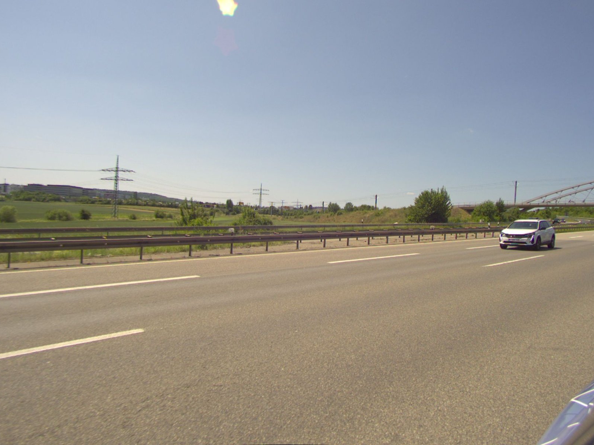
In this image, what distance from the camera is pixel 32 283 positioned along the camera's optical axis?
8.25 meters

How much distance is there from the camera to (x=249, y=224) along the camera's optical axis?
123 feet

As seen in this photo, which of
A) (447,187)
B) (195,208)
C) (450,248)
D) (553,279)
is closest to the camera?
(553,279)

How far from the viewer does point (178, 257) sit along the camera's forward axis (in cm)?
1455

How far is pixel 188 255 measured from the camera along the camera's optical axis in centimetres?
1507

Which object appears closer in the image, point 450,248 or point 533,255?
point 533,255

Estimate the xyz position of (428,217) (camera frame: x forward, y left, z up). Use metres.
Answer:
(67.92, -23.91, 0.84)

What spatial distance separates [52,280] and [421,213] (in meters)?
65.3

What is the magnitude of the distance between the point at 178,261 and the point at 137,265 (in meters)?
1.44

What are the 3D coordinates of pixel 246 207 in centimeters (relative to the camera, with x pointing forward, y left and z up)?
(3996, 551, 153)

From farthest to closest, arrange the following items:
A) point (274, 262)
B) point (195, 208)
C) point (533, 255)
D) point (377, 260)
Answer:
point (195, 208) > point (533, 255) > point (377, 260) > point (274, 262)

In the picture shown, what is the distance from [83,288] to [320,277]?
543 centimetres

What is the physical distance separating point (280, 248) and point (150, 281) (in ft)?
35.2

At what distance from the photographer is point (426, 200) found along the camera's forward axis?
68.2 m

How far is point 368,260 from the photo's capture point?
13.9 m

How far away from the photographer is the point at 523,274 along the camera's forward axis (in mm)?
10406

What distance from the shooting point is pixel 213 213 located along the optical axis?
36187mm

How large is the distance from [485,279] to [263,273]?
19.0 feet

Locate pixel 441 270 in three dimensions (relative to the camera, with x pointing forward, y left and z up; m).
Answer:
(11.08, -4.29, -1.37)

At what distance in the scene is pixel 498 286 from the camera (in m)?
8.46

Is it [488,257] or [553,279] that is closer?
[553,279]

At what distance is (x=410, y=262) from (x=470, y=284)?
448cm

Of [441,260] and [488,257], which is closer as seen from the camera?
[441,260]
